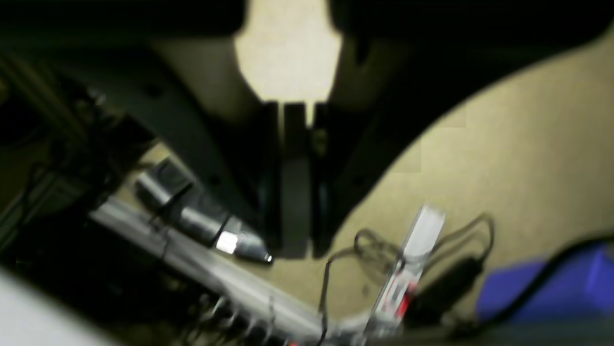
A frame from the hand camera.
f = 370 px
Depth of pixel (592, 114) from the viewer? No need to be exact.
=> 44 in.
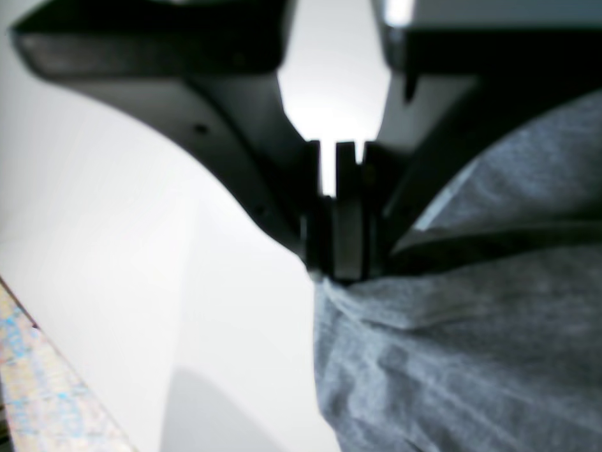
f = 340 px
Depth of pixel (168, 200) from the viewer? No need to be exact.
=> 14 in.
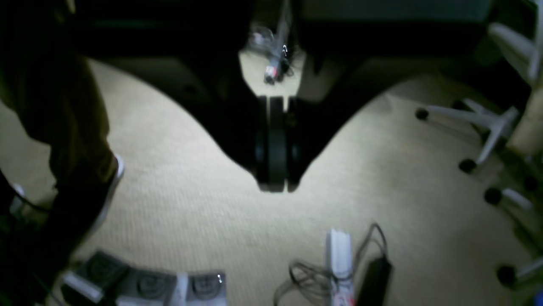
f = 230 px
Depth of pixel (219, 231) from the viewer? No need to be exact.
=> 27 in.
